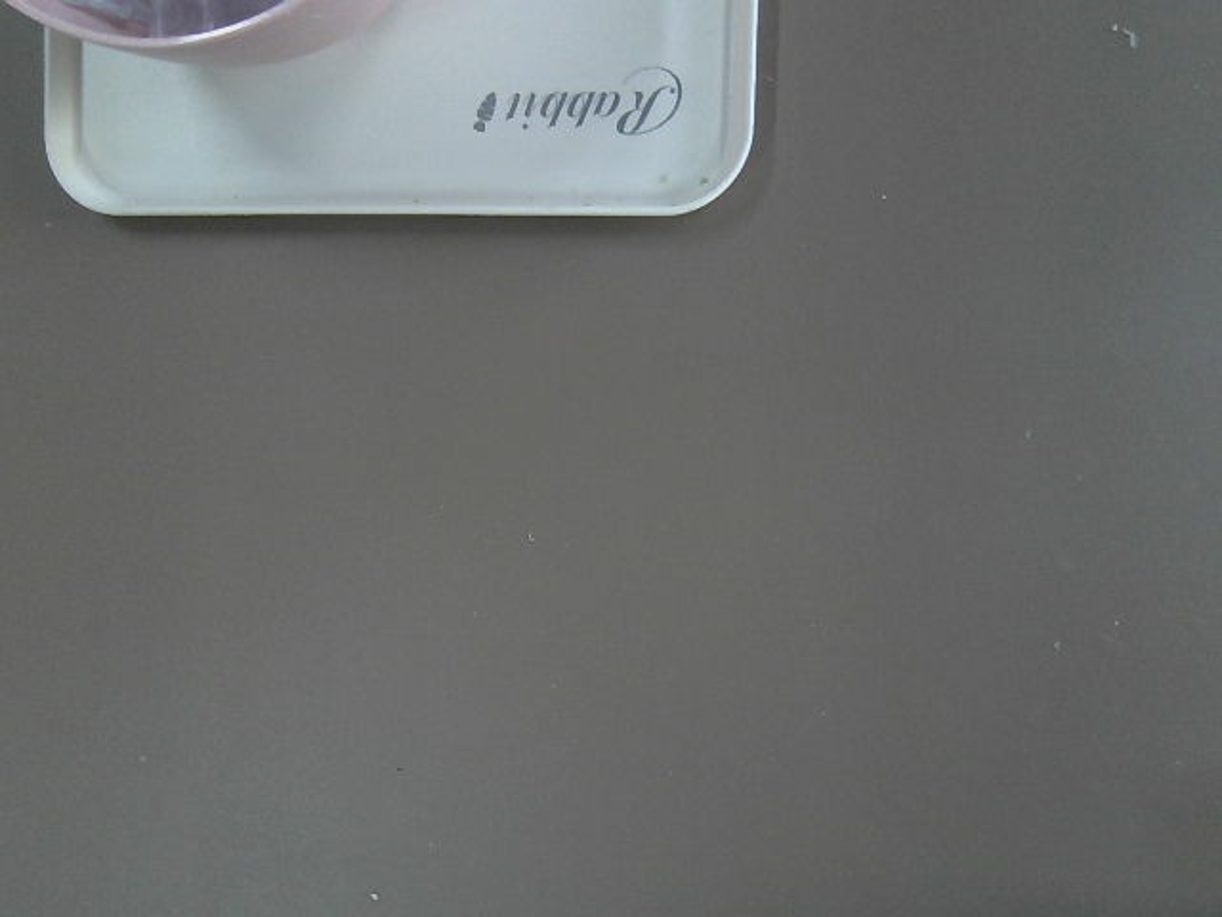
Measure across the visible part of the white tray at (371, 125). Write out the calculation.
Real size: about 30.9 cm
Opposite edges: (46, 107), (753, 107)
Size in pixels = 753 - 46 = 707 px
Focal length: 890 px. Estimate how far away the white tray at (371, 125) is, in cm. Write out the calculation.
Distance from the camera = focal length * real size / size in pixels = 890 * 30.9 / 707 = 38.9 cm
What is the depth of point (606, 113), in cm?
36.5
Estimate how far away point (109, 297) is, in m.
0.400
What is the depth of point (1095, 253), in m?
0.352
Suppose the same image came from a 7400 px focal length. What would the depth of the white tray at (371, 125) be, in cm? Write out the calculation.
Distance from the camera = focal length * real size / size in pixels = 7400 * 30.9 / 707 = 323.4 cm
